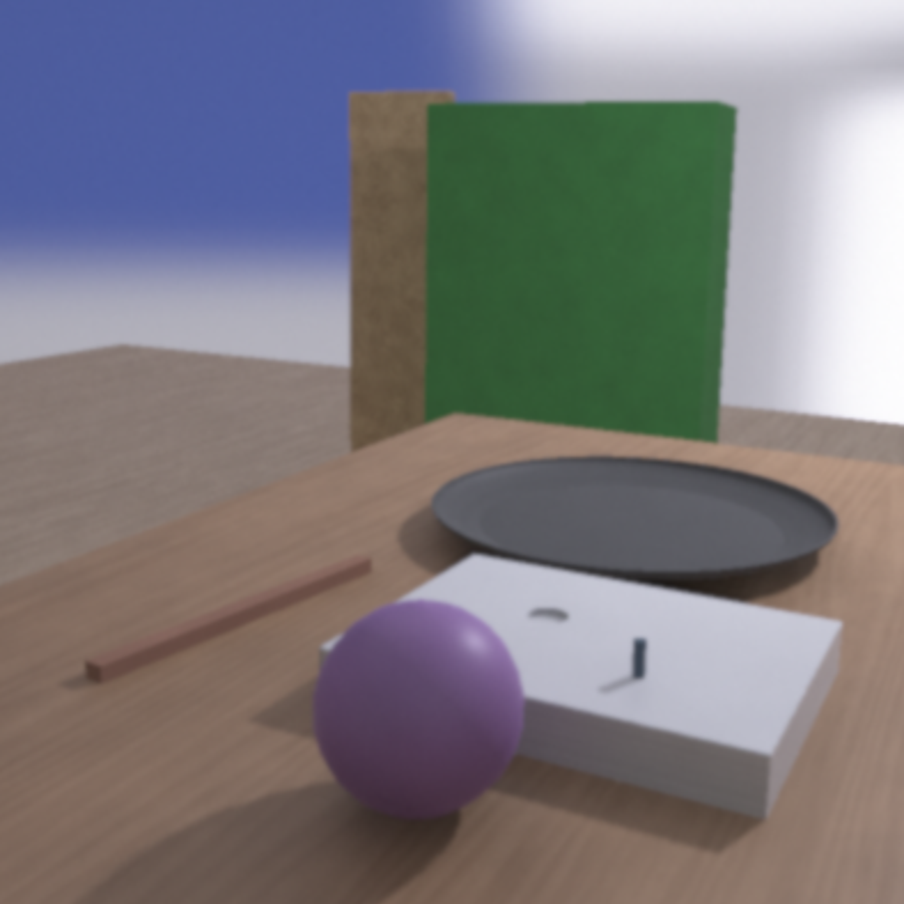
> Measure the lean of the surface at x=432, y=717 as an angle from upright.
Around 21°.
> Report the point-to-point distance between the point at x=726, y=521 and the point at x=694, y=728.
Around 30.1 cm.
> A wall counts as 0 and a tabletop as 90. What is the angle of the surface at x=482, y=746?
Around 0°.
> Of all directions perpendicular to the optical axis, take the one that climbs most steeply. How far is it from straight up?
Around 14°.
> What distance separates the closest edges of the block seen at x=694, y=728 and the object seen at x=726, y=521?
Around 2.3 cm.
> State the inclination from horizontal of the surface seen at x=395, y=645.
Around 34°.
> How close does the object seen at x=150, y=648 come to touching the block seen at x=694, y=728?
Around 6.2 cm.
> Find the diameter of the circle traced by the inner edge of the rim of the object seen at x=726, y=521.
Around 22.8 cm.
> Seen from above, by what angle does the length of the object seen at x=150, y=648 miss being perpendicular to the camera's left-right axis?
Around 36°.
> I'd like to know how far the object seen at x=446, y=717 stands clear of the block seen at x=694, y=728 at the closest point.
Around 1.2 cm.
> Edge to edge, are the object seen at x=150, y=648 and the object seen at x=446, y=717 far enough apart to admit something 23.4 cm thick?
No.
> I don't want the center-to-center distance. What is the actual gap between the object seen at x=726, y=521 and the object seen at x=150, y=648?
Around 4.6 cm.
